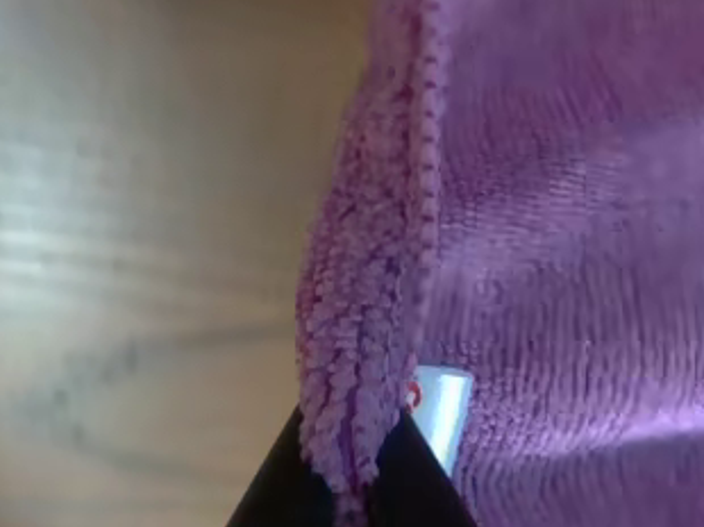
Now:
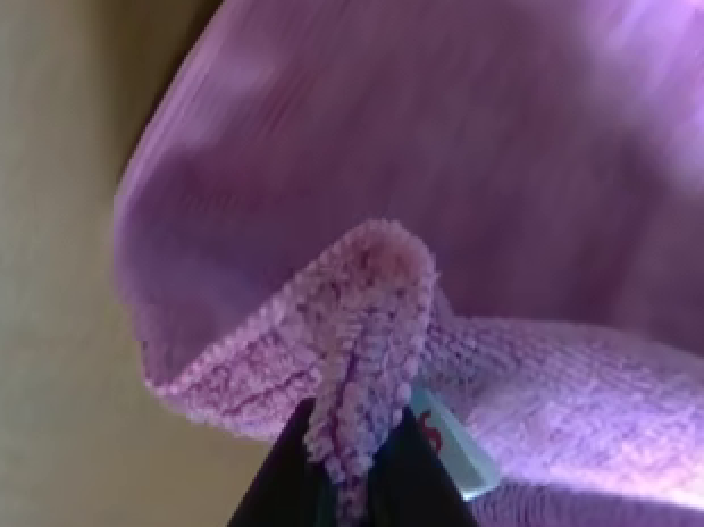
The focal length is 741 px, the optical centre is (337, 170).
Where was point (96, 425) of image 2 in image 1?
[219, 121]
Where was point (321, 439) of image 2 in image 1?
on the gripper
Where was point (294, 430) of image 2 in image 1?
on the gripper
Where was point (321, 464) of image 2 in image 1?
on the gripper
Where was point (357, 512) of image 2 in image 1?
on the gripper
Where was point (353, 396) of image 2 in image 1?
on the gripper
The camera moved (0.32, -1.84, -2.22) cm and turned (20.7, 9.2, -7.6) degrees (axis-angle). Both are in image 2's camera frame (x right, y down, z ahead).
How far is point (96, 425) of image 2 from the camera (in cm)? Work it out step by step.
Same point in image 1: (219, 121)
Lens distortion: small
Corrected for the turn = (219, 121) rotated by (-20.7, -9.2, 7.6) degrees = (74, 373)
Shift in y = 373 − 425 = -52 px
Pixels from centre = 373 − 170 = 203 px
Depth = (focal length × move down − pixels from centre × move ahead) / shift = (741 × (-1.84) − 203 × (-2.22)) / (-52) = (-1363.44 − (-450.66)) / (-52) = -912.78 / (-52) = 17.6 cm
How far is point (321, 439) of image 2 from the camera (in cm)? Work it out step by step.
Same point in image 1: it moves with the camera, so can't triangulate
Depth ≈ 7.7 cm
